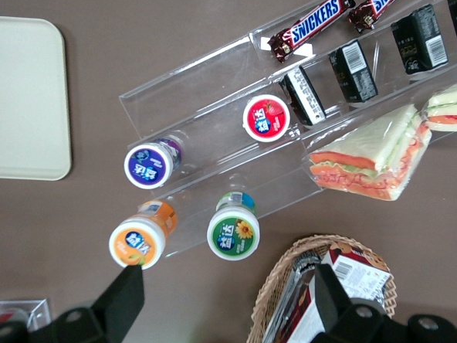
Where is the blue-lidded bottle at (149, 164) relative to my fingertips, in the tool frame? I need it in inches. left by 4.4 inches / up by 1.1 inches / forward by 8.1 inches
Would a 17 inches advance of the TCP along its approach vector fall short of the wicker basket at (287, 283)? no
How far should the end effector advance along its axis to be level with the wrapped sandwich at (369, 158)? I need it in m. 0.126 metres
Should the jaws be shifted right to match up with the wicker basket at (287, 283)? yes
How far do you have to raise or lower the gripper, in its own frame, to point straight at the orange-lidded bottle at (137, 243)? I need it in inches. down by 1.9 inches
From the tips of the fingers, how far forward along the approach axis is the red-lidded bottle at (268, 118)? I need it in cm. 20.5 centimetres
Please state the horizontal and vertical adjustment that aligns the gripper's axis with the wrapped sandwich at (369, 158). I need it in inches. right by 4.7 inches / up by 1.7 inches
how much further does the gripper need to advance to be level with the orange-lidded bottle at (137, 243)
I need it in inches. 5.8 inches
